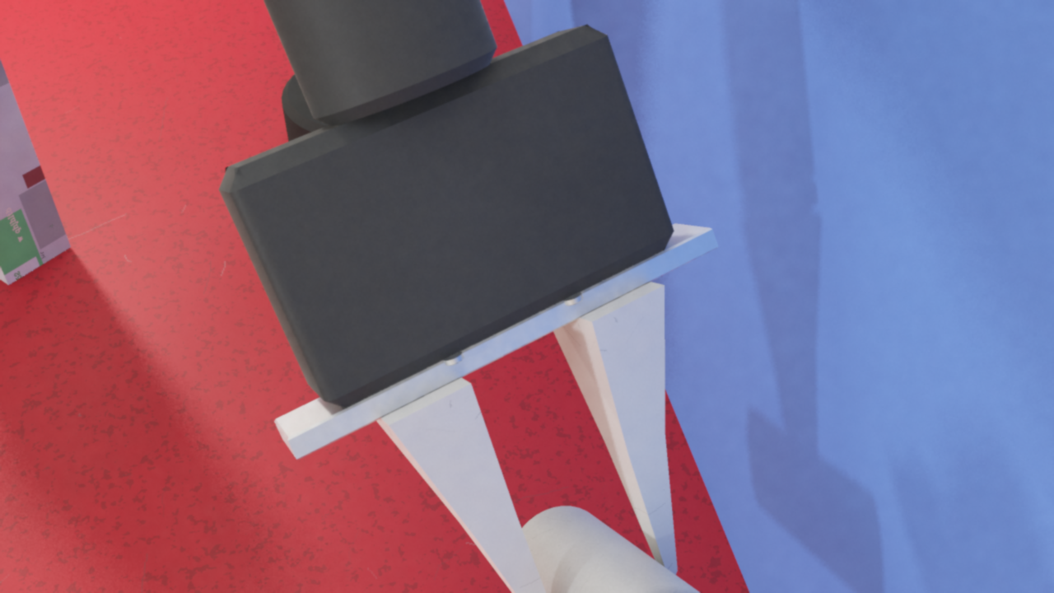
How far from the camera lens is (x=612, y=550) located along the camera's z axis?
293 mm

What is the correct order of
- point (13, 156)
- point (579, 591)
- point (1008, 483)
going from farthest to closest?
point (13, 156)
point (579, 591)
point (1008, 483)

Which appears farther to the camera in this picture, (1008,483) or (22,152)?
(22,152)

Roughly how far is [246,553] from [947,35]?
31.9 cm

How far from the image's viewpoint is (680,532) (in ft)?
1.418

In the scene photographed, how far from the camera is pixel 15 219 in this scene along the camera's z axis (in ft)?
1.710

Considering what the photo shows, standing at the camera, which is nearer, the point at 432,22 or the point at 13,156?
the point at 432,22

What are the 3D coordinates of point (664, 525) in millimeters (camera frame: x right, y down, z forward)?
(38, 62, 295)

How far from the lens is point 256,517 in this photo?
436 mm

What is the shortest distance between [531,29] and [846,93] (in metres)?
0.414

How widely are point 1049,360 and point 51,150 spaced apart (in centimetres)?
56.1

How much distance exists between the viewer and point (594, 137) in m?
0.263

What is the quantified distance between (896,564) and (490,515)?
11.1 centimetres

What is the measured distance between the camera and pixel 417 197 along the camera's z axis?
0.248 metres

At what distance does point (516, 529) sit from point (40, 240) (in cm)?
36.7

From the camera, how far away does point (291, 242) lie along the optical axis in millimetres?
238

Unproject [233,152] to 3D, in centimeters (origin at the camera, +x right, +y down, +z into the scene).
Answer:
(-16.8, -8.2, 61.7)

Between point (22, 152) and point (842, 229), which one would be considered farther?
point (22, 152)

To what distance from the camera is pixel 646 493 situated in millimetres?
289

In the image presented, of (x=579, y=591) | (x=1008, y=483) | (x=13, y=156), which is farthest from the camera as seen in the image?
(x=13, y=156)

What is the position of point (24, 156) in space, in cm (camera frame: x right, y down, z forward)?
(-23.8, -6.6, 51.1)

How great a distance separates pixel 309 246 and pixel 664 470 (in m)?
0.115

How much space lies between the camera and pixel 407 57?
0.762 ft
